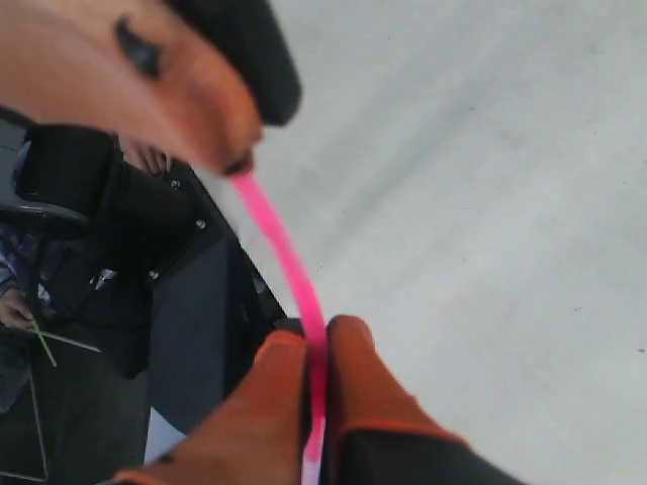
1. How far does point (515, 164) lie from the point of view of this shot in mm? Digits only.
370
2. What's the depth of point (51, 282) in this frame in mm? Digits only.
473
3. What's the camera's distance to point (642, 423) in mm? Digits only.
273
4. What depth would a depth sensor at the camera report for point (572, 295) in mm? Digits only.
316
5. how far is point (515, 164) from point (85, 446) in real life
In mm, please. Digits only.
1922
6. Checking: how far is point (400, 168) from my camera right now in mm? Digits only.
424
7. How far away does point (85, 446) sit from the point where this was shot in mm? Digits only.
1789
